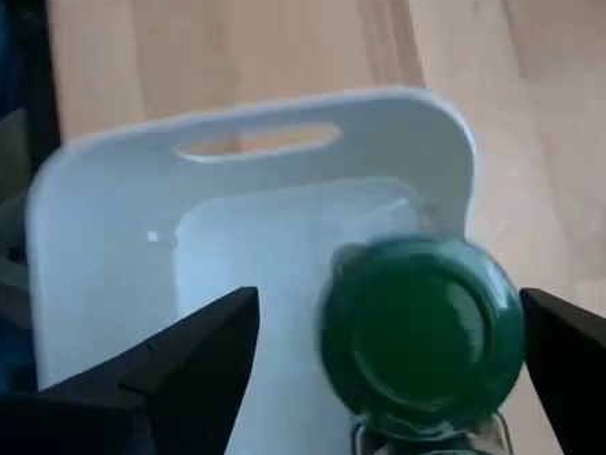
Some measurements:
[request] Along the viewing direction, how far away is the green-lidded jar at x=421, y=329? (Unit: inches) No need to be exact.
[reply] 4 inches
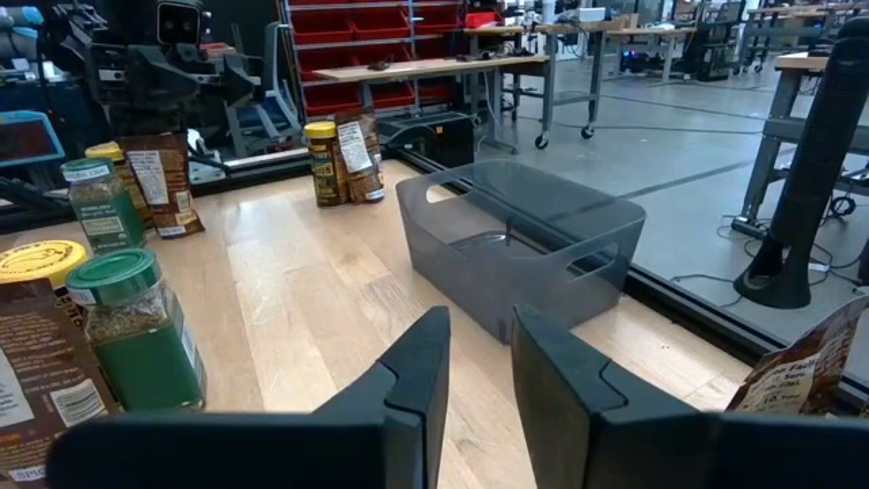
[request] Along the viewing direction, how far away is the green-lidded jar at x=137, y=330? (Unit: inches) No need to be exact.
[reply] 10 inches
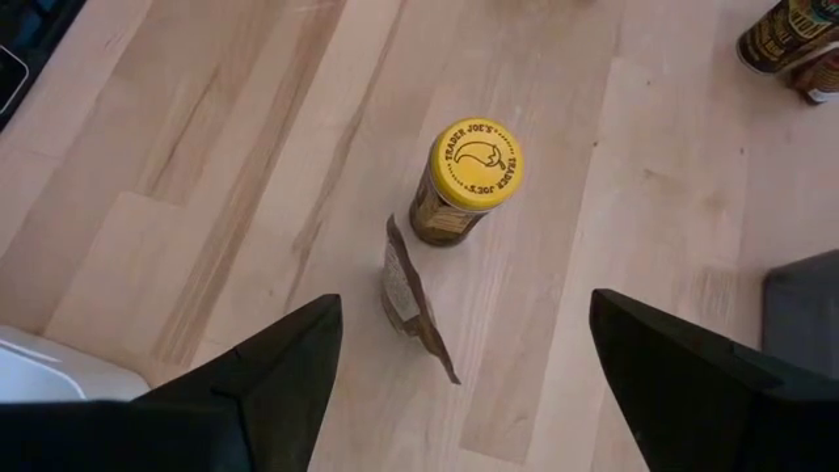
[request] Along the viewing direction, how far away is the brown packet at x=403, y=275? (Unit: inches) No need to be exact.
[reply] 8 inches
